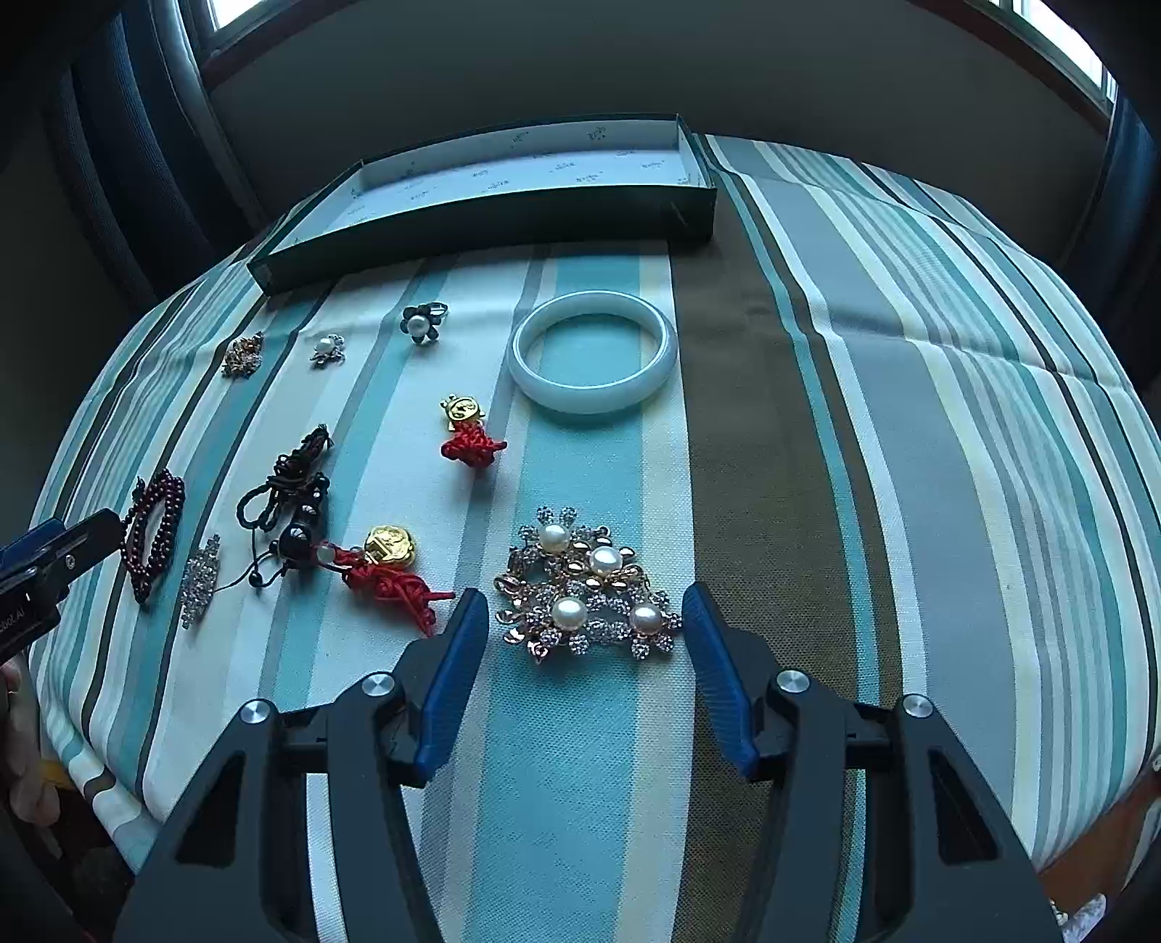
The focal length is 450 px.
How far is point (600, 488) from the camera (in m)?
0.151
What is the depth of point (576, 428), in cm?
16.5
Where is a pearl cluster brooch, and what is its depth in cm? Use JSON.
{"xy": [578, 590], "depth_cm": 12.5}
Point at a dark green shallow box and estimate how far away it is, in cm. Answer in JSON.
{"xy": [618, 175], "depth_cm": 29.0}
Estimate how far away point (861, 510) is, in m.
0.135
